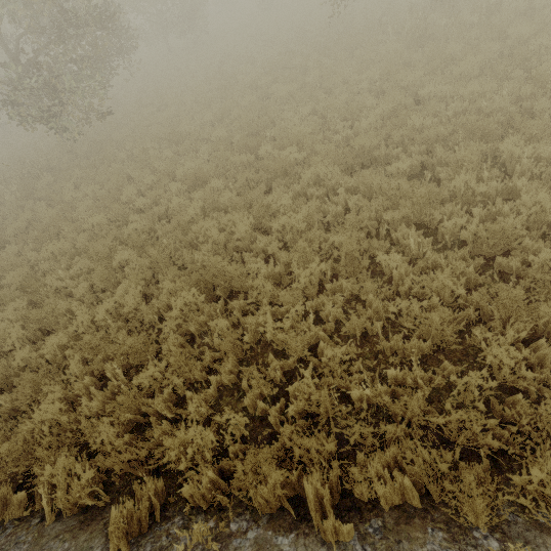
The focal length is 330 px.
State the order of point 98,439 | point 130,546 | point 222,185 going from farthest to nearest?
point 222,185 → point 98,439 → point 130,546

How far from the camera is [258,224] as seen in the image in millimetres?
7220

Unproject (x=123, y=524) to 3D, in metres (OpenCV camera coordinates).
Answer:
(-1.59, 2.60, 3.19)

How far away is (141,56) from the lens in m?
32.5

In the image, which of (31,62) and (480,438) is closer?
(480,438)

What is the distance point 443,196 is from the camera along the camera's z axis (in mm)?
5738

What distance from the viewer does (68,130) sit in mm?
12769

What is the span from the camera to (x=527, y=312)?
4079 mm

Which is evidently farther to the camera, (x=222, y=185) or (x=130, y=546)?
(x=222, y=185)

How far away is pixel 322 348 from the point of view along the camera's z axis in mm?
4529

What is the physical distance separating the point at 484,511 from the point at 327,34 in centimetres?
1958

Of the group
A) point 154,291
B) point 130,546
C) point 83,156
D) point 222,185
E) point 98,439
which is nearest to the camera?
point 130,546

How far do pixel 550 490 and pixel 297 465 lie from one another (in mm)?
2116

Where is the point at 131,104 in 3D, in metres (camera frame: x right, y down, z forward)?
(-8.46, -9.90, 19.16)

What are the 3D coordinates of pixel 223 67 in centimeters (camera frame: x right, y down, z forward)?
(-281, -1098, 1780)

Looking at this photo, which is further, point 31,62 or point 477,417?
point 31,62

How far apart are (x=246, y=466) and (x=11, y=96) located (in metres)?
16.4

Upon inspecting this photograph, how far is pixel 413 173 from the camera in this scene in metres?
7.25

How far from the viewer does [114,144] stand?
1396cm

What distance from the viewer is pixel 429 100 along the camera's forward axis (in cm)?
909

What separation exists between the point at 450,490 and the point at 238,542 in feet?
6.72

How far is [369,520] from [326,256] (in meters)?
4.11

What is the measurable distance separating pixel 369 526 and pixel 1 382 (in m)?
6.50
